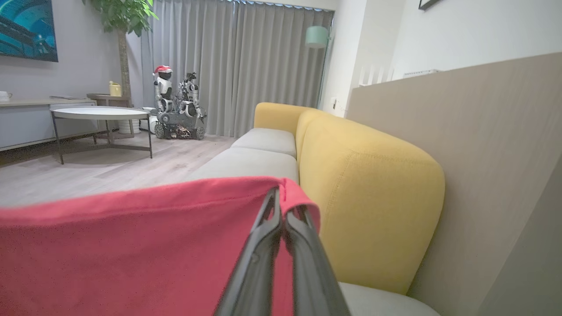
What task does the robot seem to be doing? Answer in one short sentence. It seems to be handling a piece of red cloth at the sofa.
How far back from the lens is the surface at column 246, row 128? 3.8m
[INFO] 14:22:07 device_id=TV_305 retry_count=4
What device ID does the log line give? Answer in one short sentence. The device ID in the log line is TV_305.
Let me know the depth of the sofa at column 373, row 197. 0.5m
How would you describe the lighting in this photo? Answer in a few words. Bright, even indoor light
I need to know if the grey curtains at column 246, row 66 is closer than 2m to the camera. No
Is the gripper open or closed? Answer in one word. Closed
